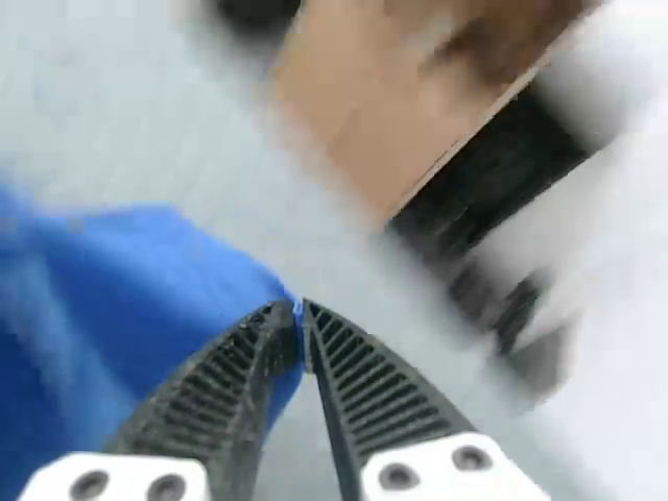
- For this image, determine the depth of the point at 595,285.
- 115.0 cm.
- For this image, determine the depth of the point at 364,431.
- 8.7 cm.
- For this image, determine the depth of the point at 340,386.
- 10.1 cm.
- For this image, determine the depth of the point at 378,212.
- 105.1 cm.
